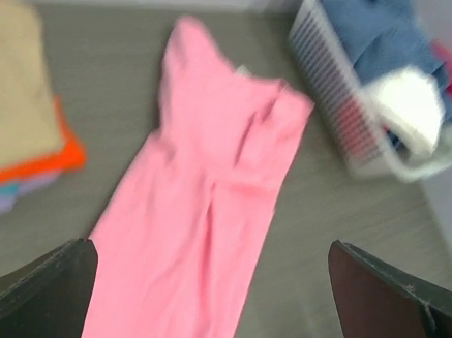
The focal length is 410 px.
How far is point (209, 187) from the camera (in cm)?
51.1
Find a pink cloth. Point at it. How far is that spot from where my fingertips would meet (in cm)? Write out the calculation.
Where the fingertips would meet: pixel (212, 249), depth ≈ 14.9 cm
Pink cloth: pixel (180, 233), depth ≈ 47.8 cm
Ahead = object depth - fingertip depth = 47.8 - 14.9 = 32.9 cm
Right of the fingertips ≈ -4.5 cm
Down from the fingertips ≈ 2.1 cm
Distance = sqrt(ahead^2 + right^2 + down^2) = sqrt(32.9^2 + (-4.5)^2 + 2.1^2) = 33.3 cm
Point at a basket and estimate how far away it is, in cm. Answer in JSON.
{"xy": [352, 120], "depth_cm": 60.0}
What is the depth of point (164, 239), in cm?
46.9
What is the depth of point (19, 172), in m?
0.394
